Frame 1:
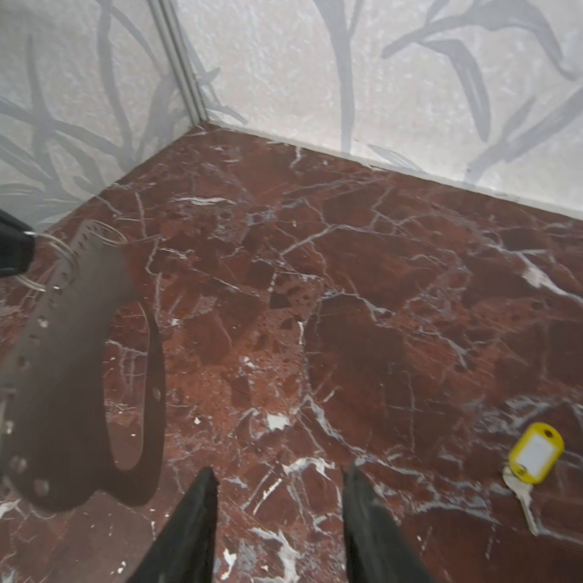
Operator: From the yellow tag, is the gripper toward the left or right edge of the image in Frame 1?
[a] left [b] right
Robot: [a] left
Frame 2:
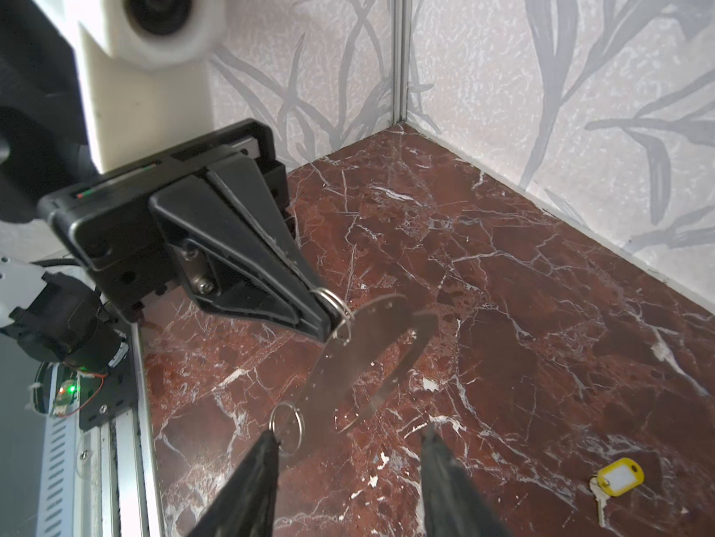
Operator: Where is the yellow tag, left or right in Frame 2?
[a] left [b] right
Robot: [b] right
